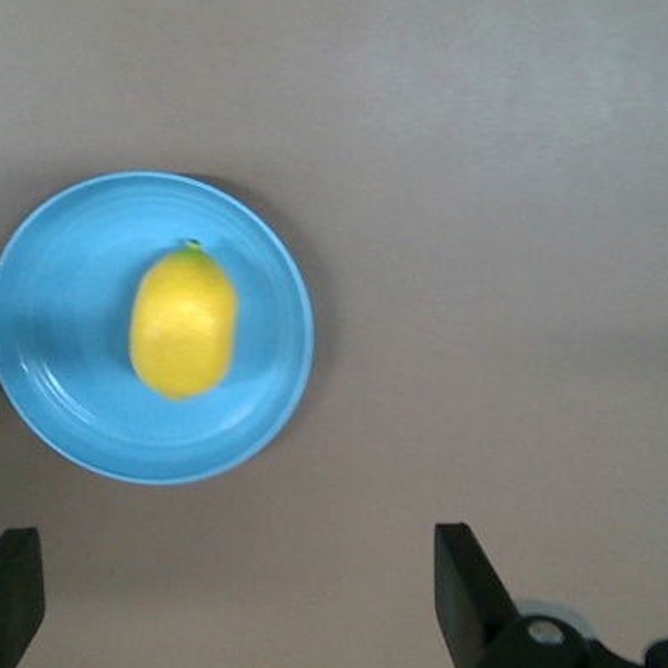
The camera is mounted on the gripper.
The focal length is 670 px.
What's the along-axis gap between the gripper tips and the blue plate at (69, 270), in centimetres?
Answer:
Something like 25.8 cm.
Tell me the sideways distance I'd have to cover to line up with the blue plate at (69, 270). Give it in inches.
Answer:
Estimate: 4.7 in to the left.
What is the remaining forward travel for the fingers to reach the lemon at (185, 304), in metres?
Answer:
0.205 m in the pointing direction.
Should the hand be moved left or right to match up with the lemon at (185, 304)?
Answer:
Hmm, left.
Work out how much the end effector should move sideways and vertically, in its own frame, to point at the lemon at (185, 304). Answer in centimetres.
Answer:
It's 4.1 cm to the left and 2.9 cm up in the gripper's frame.
